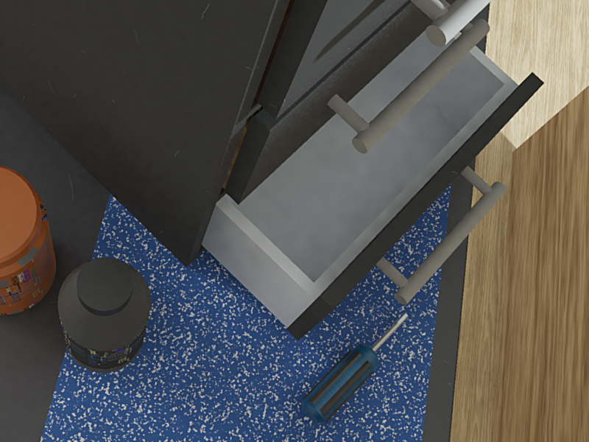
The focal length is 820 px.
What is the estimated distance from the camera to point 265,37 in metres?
0.310

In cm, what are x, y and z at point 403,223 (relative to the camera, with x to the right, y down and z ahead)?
(6.9, 0.2, 52.3)

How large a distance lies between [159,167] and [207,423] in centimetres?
18.9

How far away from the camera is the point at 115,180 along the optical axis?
22.60 inches

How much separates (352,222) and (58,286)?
0.221 m

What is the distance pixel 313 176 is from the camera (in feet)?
2.074

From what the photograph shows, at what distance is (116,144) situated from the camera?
0.518 meters

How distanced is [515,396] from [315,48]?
108.3cm

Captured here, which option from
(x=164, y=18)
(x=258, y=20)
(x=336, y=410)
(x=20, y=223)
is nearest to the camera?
(x=258, y=20)

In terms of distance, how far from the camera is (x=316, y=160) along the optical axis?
0.637 meters

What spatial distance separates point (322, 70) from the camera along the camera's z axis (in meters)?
0.380

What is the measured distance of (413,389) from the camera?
23.92 inches

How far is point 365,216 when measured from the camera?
631 millimetres

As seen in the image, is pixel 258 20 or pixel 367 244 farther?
pixel 367 244

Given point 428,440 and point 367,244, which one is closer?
point 367,244

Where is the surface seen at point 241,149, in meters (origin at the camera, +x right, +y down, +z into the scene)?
(-0.028, -0.038, 0.431)

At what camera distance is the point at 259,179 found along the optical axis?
478 mm

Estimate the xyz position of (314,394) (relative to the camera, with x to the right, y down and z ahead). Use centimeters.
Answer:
(1.4, 12.1, 57.2)

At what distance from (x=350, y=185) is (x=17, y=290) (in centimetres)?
26.0

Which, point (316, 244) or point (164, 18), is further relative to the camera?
point (316, 244)

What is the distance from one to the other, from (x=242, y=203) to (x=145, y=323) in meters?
0.154

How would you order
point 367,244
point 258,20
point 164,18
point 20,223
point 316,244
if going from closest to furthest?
1. point 258,20
2. point 164,18
3. point 20,223
4. point 367,244
5. point 316,244

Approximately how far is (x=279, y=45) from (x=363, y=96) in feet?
1.107
